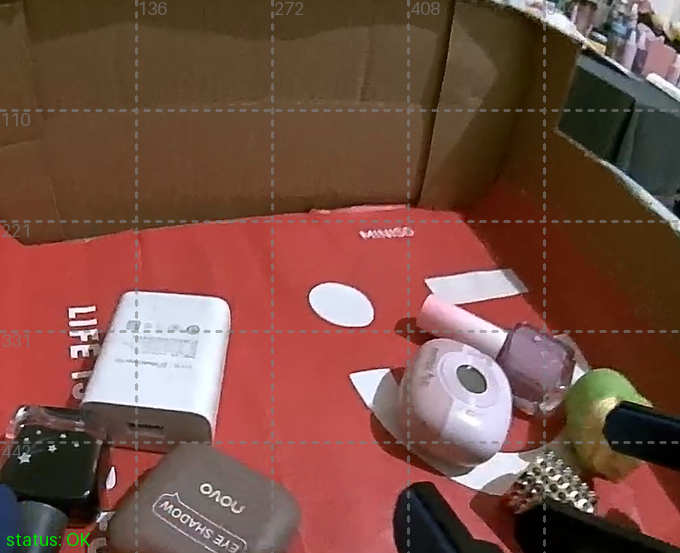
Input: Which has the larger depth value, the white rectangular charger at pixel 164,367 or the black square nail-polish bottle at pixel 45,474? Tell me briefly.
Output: The white rectangular charger, it's more distant.
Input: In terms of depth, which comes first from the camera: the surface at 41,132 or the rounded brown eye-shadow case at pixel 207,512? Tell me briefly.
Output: Pretty sure it's the rounded brown eye-shadow case at pixel 207,512.
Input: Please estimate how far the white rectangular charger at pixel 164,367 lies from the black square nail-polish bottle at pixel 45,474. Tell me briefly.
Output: It comes to 5.4 cm.
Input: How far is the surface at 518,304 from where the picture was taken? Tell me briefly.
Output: It's roughly 28.3 cm from the lens.
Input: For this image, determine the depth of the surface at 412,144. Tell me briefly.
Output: Around 30.4 cm.
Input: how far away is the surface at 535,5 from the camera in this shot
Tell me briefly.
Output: The surface at 535,5 sits about 122.4 cm away.
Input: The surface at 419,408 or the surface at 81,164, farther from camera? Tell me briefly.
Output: The surface at 81,164 lies farther out.
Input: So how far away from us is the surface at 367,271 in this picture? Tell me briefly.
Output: 27.5 cm, roughly.
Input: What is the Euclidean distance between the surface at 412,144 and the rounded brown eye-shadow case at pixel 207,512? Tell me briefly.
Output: I get 23.6 cm.
